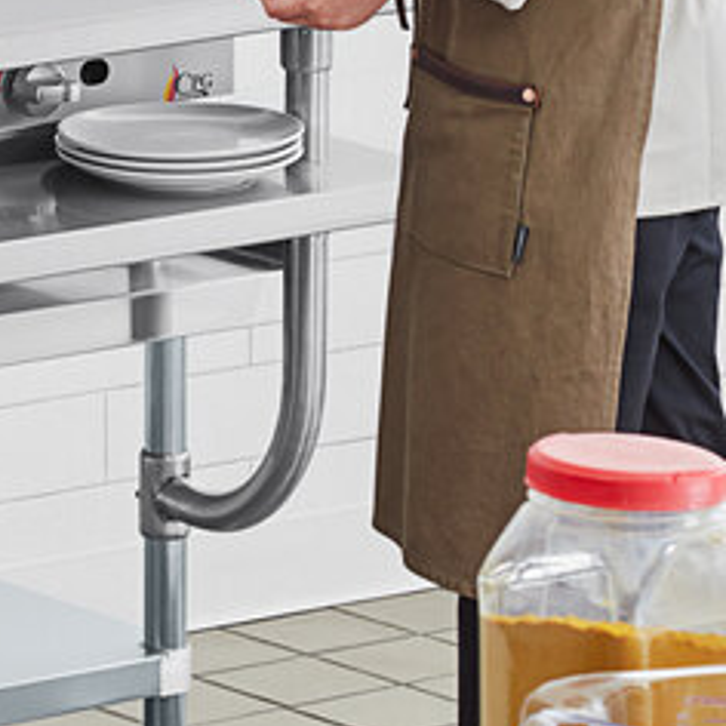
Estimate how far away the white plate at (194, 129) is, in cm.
796.4
